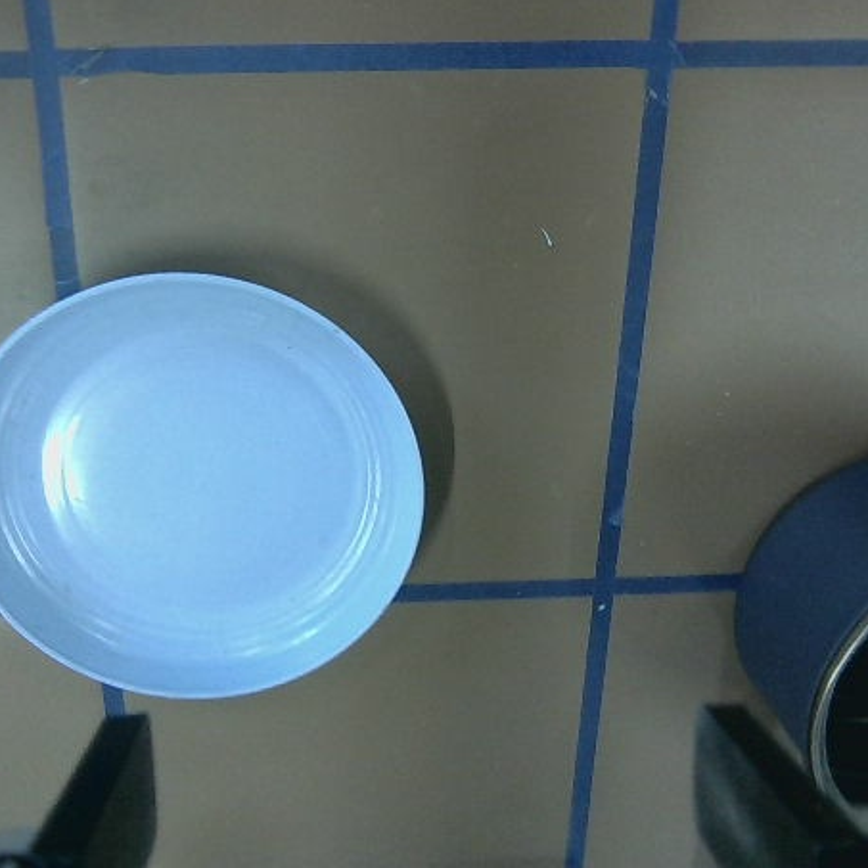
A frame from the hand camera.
Question: Which horizontal and vertical shift centers the end effector on the blue plate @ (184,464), in millimetres?
Answer: left: 88 mm, up: 11 mm

Question: Distance the end effector must still advance to draw level with the blue plate, in millimetres?
Answer: 239 mm

